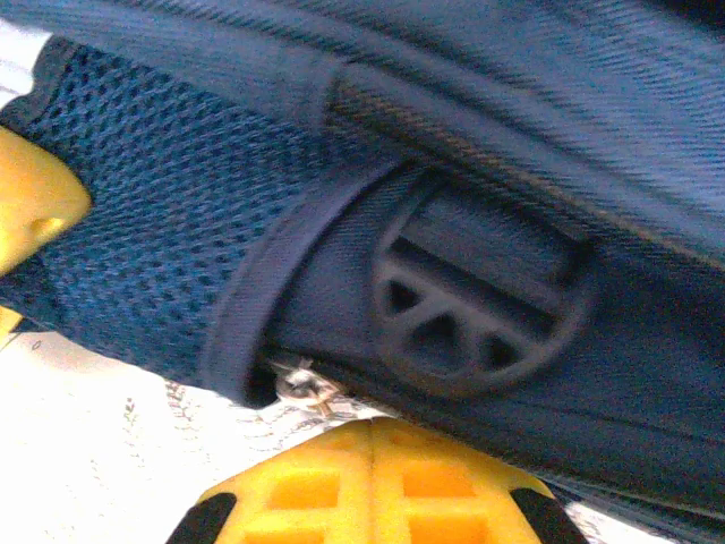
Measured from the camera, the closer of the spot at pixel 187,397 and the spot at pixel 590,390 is the spot at pixel 590,390.
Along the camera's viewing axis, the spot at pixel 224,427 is 0.152 metres out.
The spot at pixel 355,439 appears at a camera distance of 0.080 metres.
